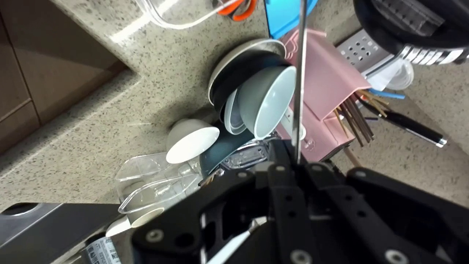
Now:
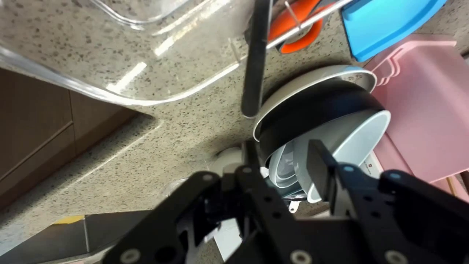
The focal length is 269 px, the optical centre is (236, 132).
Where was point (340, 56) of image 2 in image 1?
[263, 35]
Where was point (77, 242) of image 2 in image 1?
out of view
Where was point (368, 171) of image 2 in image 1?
[288, 120]
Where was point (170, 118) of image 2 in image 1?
[149, 74]
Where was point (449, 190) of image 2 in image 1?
[336, 119]
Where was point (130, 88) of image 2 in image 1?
[130, 37]
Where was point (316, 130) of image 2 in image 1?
[255, 79]
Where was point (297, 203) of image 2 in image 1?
hidden
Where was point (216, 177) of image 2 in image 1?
on the gripper
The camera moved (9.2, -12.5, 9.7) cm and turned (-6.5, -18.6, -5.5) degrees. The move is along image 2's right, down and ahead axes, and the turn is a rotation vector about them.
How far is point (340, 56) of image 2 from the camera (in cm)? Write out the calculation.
Same point in image 1: (263, 35)
Lens distortion: small
Corrected for the turn = (263, 35) rotated by (6.5, 18.6, 5.5) degrees = (375, -5)
Disparity in y = -5 - 56 = -61 px
Pixels from centre = -5 - 132 = -137 px
Depth = (focal length * move down - pixels from centre * move ahead) / disparity = (269 * (-12.5) - (-137) * 9.7) / (-61) = (-3362.5 - (-1328.9)) / (-61) = -2033.6 / (-61) = 33.3 cm
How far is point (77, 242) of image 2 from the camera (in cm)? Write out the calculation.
Same point in image 1: out of view, so can't triangulate
Depth by eye: about 104.2 cm
